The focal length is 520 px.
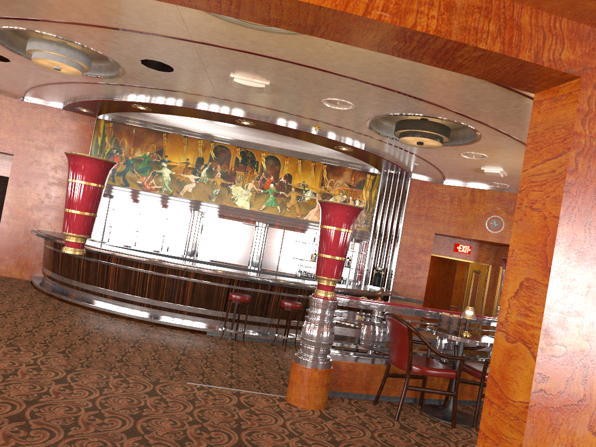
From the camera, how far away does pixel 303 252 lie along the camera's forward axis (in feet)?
38.1

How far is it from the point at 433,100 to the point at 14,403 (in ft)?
17.0

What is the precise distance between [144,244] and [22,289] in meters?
2.64

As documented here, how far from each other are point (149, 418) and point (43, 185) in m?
8.66

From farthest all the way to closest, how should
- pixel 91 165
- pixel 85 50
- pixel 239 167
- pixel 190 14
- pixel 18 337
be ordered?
pixel 239 167 > pixel 85 50 > pixel 18 337 > pixel 190 14 > pixel 91 165

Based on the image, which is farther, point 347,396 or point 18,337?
point 18,337

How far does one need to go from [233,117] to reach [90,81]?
2.28 metres

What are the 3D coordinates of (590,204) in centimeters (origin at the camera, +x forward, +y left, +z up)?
(199, -113, 10)

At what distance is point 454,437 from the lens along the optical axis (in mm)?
3929

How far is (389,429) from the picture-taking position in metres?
3.85

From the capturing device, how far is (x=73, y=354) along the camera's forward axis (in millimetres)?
5778

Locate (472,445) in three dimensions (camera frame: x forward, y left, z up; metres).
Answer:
(3.82, -1.29, -1.59)

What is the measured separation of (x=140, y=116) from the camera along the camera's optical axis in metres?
11.0

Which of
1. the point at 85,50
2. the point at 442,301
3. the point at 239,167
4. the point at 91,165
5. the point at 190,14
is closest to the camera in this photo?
the point at 91,165

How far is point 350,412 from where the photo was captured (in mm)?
4092

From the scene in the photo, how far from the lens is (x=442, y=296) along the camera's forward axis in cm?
1479

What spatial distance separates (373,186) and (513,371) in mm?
9739

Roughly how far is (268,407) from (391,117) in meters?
5.30

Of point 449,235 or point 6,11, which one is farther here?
point 449,235

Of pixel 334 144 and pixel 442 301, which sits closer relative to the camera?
pixel 334 144

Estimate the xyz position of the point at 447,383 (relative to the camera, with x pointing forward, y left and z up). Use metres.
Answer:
(4.87, -1.41, -1.44)

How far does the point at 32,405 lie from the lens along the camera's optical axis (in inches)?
123

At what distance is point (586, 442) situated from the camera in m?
2.00
